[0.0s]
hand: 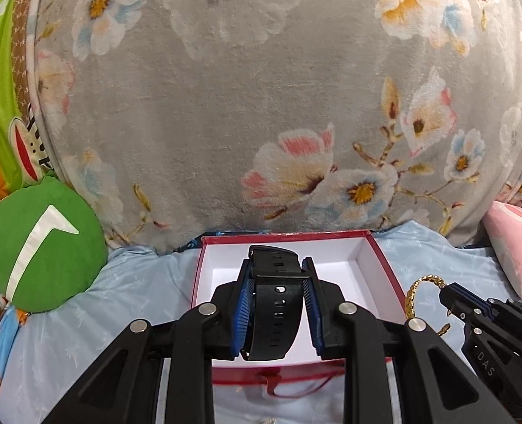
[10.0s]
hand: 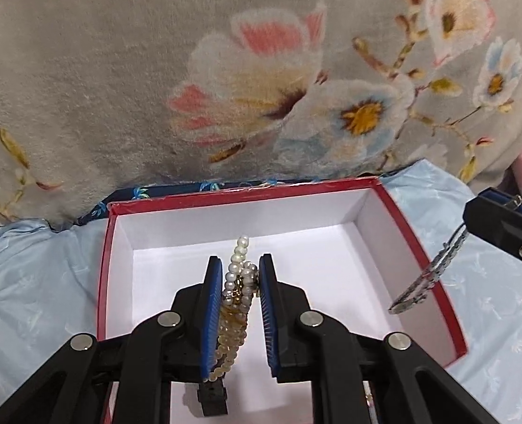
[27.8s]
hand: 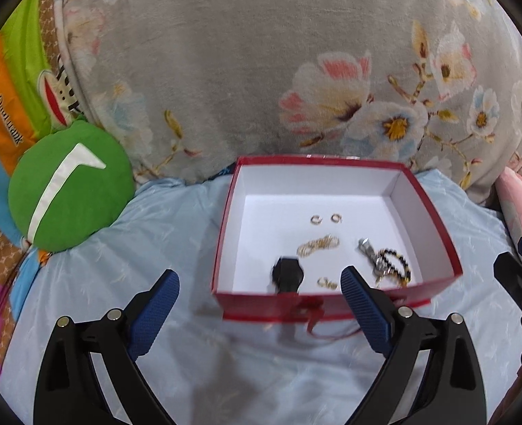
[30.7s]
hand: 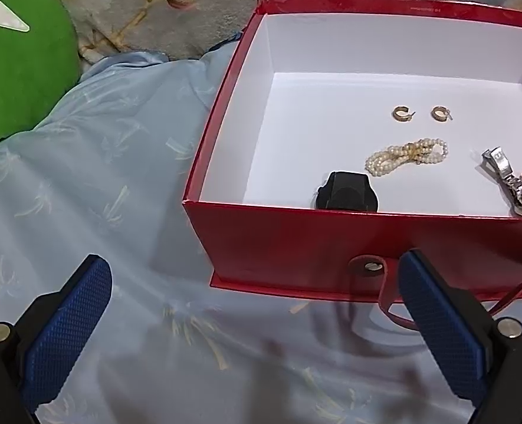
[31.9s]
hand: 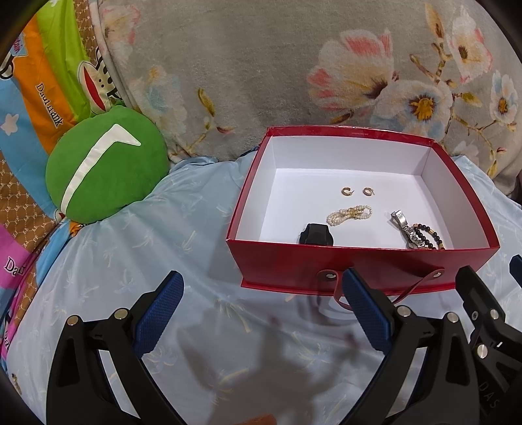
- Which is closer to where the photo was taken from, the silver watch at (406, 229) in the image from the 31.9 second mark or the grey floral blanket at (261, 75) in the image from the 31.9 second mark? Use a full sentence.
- Out of the silver watch at (406, 229) in the image from the 31.9 second mark and the grey floral blanket at (261, 75) in the image from the 31.9 second mark, closest to the camera is the silver watch.
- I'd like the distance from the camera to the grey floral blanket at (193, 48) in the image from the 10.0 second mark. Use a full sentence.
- The camera is separated from the grey floral blanket at (193, 48) in the image from the 10.0 second mark by 9.6 inches.
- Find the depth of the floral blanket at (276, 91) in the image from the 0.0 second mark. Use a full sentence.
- The z-distance from the camera to the floral blanket at (276, 91) in the image from the 0.0 second mark is 13.0 inches.
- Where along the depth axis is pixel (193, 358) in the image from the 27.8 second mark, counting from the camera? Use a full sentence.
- Pixel (193, 358) in the image from the 27.8 second mark has a depth from the camera of 8.0 inches.
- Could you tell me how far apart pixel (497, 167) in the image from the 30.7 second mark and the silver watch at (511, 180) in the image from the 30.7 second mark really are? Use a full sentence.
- The silver watch at (511, 180) in the image from the 30.7 second mark lies at a distance from pixel (497, 167) in the image from the 30.7 second mark of about 0.6 inches.
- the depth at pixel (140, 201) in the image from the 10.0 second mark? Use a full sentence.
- The camera sees pixel (140, 201) in the image from the 10.0 second mark at a depth of 11.5 inches.
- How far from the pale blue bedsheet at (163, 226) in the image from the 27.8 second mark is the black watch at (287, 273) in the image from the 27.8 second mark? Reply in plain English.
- Straight-line distance, the black watch at (287, 273) in the image from the 27.8 second mark to the pale blue bedsheet at (163, 226) in the image from the 27.8 second mark: 9.9 inches.
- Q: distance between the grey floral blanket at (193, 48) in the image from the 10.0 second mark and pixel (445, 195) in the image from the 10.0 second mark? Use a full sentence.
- The estimated distance from pixel (445, 195) in the image from the 10.0 second mark to the grey floral blanket at (193, 48) in the image from the 10.0 second mark is 19.2 inches.
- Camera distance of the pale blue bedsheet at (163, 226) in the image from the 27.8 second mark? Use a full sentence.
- From the lens, the pale blue bedsheet at (163, 226) in the image from the 27.8 second mark is about 14.7 inches away.
